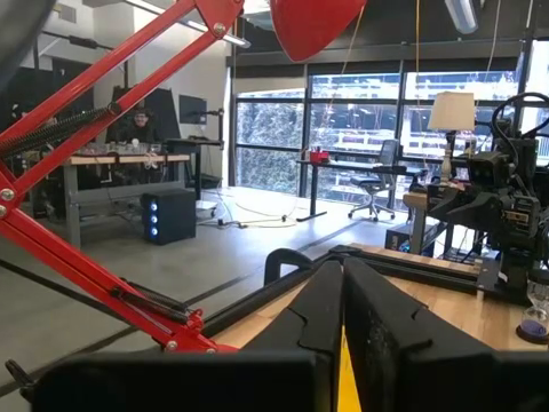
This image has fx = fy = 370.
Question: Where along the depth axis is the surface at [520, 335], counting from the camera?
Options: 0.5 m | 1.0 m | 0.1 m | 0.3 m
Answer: 0.5 m

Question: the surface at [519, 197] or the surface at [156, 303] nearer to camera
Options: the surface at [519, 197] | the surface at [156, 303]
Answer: the surface at [156, 303]

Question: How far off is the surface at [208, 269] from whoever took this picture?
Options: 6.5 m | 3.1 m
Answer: 3.1 m

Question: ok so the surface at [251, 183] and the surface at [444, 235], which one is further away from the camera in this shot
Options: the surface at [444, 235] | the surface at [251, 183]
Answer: the surface at [251, 183]

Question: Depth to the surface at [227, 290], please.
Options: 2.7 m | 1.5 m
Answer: 2.7 m

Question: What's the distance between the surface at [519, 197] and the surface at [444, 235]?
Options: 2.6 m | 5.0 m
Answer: 2.6 m

